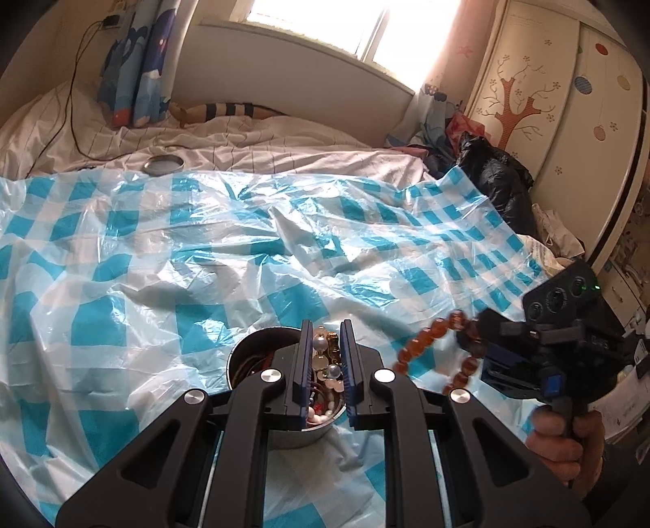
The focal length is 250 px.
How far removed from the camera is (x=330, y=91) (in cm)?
89.8

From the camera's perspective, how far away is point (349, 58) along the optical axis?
32.11 inches

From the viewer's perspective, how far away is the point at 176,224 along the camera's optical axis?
1.064 ft

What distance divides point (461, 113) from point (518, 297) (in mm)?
1130

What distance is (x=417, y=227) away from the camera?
24.33 inches

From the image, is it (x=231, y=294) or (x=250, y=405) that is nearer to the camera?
(x=250, y=405)

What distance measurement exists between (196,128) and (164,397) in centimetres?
73.2

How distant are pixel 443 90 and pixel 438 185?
650 millimetres

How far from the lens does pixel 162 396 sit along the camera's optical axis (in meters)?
0.14

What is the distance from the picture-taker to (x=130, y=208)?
12.26 inches

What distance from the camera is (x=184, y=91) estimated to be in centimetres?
62.2

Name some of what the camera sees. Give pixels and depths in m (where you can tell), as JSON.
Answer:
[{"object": "bed", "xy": [260, 142], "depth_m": 0.687}, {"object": "pearl strand", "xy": [325, 366]}]

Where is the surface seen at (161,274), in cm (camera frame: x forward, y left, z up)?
(22.7, 17.1, -1.1)

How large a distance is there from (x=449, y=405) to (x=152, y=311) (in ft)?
0.81

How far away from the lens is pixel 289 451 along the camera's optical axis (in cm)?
15.5

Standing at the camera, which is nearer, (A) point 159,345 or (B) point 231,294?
(A) point 159,345

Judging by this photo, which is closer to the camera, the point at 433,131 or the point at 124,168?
the point at 124,168

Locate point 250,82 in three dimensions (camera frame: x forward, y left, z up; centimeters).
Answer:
(73.4, 27.3, 68.6)
